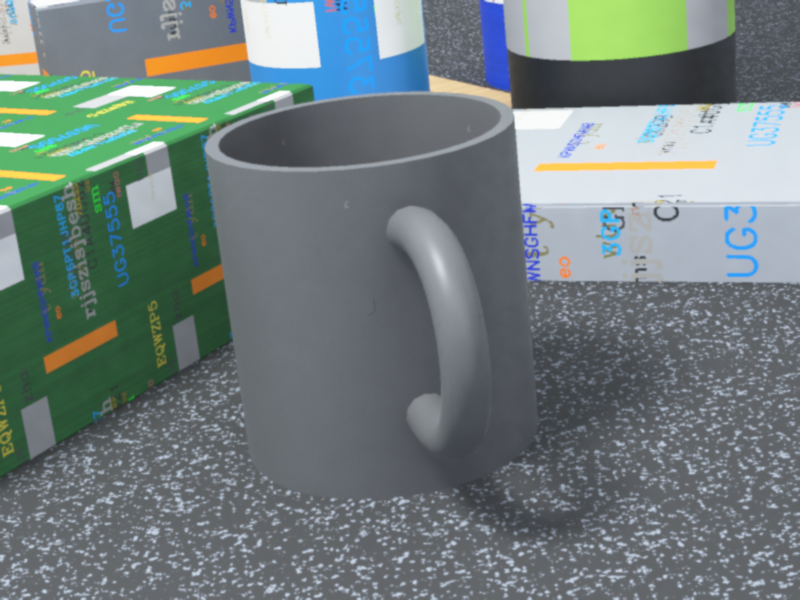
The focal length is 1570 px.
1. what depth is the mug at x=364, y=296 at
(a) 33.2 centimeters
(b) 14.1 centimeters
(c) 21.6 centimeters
a
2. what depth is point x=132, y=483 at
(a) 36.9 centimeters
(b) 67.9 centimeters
a
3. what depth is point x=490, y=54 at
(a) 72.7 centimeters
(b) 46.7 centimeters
a
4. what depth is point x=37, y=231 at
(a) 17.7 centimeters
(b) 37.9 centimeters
b
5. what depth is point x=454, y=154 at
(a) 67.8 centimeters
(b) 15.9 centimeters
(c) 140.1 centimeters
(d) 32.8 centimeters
d
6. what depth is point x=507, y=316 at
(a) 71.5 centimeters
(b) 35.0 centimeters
b
